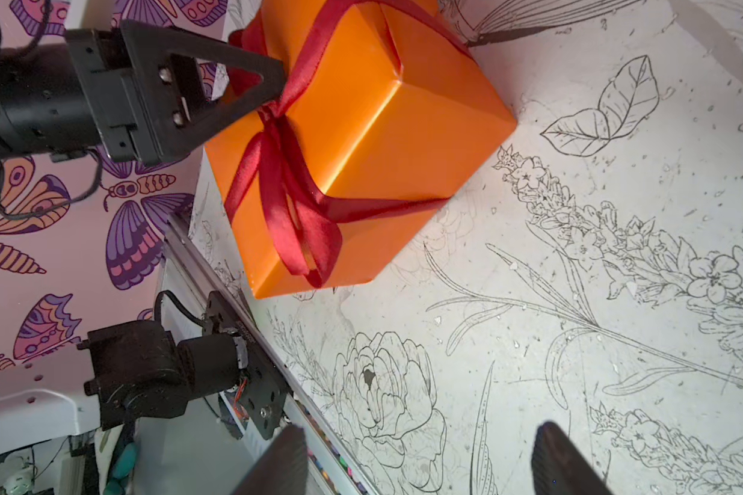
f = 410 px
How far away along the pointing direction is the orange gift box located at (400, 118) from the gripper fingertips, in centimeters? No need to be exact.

14 centimeters in the pointing direction.

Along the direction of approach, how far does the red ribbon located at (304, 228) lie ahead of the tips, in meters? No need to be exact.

0.14 meters.

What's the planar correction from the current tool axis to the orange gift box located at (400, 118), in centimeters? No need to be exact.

Go 1 centimeter left and 4 centimeters up.

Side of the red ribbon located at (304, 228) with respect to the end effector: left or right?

My answer: left.

